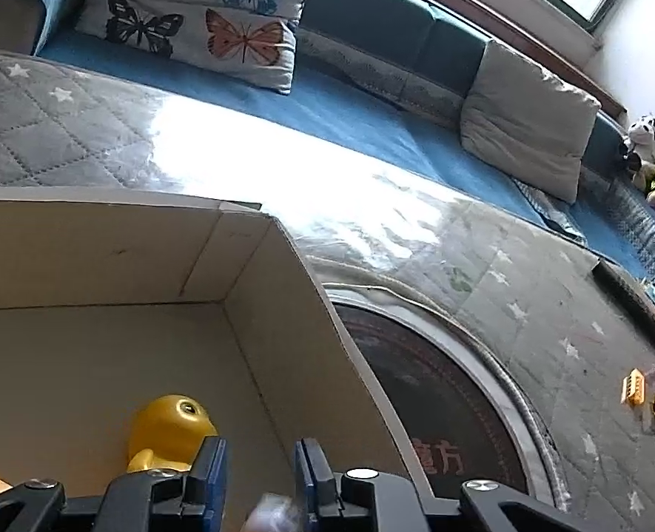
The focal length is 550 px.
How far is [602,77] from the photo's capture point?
8.705 feet

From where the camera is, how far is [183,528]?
90 millimetres

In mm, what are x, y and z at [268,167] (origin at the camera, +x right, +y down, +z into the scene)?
(-48, -83, 455)

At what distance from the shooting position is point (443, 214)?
55.8 cm

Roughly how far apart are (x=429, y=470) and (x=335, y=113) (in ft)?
4.426

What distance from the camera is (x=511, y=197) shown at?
1788mm

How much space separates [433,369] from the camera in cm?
37.2

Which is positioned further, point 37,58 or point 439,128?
point 439,128

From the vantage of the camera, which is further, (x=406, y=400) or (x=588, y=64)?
(x=588, y=64)

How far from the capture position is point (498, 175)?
6.242 ft

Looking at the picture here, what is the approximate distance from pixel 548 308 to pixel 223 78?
1102 millimetres

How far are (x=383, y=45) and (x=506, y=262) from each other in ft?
4.761

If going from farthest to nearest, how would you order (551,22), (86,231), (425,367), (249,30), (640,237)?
(551,22) → (640,237) → (249,30) → (425,367) → (86,231)

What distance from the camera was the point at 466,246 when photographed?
0.532 meters

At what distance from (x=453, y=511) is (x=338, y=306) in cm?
27.9

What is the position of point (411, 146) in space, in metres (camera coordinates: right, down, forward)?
(0.262, -0.366, 1.655)

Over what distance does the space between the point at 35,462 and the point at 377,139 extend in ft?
4.764

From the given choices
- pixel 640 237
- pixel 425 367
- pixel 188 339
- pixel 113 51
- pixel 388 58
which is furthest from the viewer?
pixel 640 237

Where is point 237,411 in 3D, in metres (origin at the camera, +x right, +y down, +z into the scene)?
(-0.043, 0.071, 0.259)

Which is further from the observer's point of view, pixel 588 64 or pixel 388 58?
pixel 588 64

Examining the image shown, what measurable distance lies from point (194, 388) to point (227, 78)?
1.257 meters

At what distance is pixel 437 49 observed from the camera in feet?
6.046

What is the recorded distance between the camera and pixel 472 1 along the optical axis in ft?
6.910
